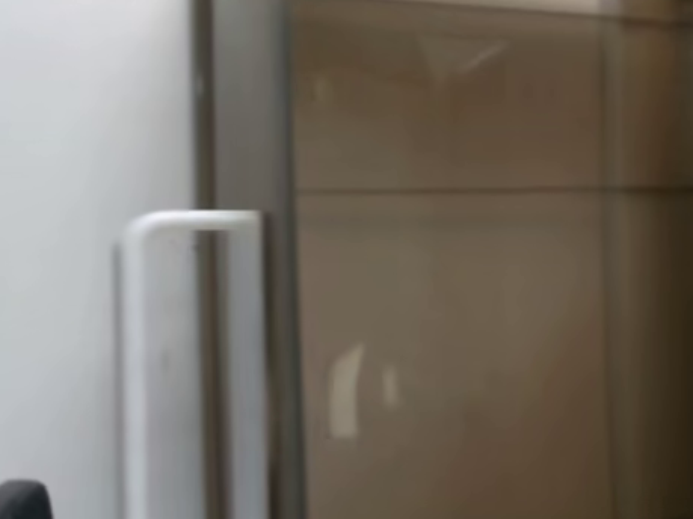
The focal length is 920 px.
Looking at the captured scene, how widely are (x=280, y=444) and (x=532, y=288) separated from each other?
152mm

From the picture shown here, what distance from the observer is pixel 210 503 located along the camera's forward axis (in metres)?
0.295

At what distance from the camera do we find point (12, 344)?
281 millimetres

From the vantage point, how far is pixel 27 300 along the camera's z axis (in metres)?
0.283

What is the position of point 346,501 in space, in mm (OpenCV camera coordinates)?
(0, 84, 318)

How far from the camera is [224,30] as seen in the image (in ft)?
0.893

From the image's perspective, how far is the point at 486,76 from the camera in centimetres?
34.3

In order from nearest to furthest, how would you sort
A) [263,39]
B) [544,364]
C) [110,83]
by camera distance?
[263,39], [110,83], [544,364]

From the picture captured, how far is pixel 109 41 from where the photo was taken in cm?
29.3

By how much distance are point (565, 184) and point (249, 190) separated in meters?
0.154

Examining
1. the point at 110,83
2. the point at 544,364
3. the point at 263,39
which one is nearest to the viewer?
the point at 263,39

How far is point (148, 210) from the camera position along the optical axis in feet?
0.969

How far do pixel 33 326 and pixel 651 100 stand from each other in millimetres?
248

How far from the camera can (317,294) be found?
1.043 feet

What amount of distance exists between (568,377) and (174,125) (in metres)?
0.175

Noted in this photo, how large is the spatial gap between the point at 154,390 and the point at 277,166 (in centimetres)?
10.2

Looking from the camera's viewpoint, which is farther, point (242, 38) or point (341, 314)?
point (341, 314)

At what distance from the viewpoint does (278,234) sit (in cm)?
22.9

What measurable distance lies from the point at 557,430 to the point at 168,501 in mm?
149

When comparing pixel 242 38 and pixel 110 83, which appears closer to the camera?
pixel 242 38

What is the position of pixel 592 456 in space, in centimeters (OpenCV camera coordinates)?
(9.6, 7.7, 35.6)

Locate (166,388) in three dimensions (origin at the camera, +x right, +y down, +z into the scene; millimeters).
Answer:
(-57, 41, 295)
